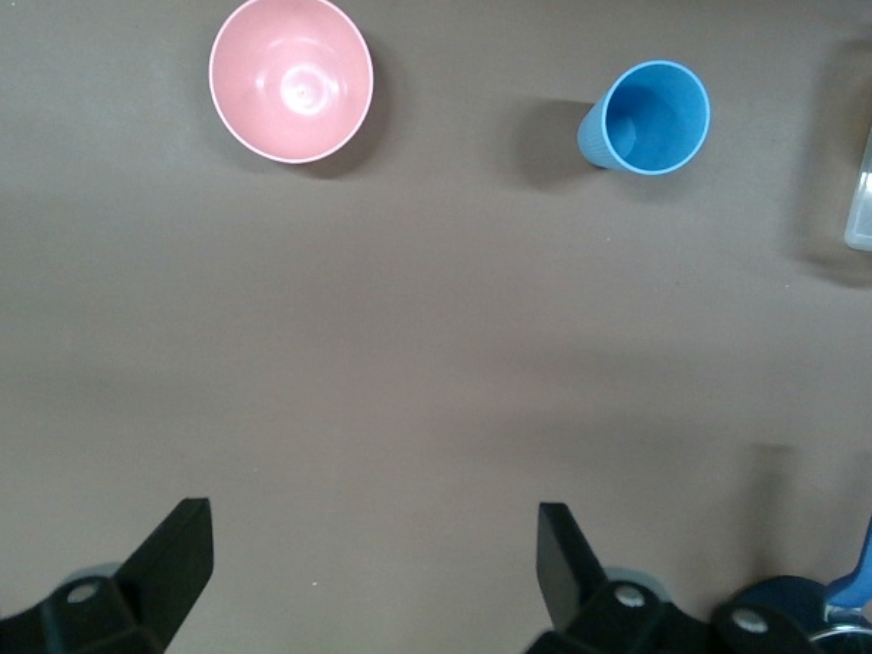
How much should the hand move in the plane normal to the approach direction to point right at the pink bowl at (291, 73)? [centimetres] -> Aligning the claw with the pink bowl at (291, 73) in the tool frame takes 9.8cm to the left and 23.4cm up.
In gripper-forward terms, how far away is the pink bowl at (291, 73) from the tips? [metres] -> Something like 0.365m.
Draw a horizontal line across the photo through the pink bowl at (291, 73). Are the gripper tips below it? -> Yes.
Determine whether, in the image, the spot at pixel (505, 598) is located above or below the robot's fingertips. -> In the image, the spot at pixel (505, 598) is below the robot's fingertips.
